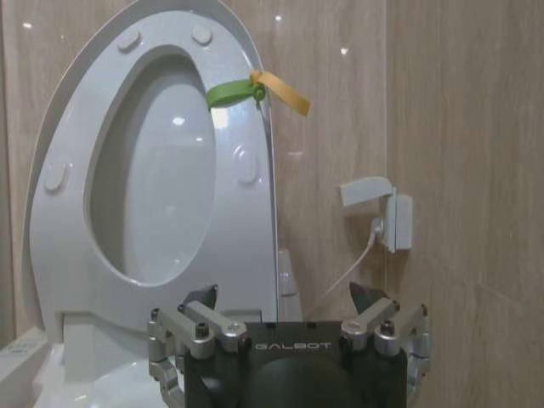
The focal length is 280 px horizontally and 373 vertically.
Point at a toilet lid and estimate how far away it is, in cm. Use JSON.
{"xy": [151, 195], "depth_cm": 48.3}
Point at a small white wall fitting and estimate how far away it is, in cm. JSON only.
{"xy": [363, 190], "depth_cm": 62.9}
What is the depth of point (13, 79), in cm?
77.9
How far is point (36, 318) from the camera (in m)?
0.435
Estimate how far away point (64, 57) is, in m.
0.775
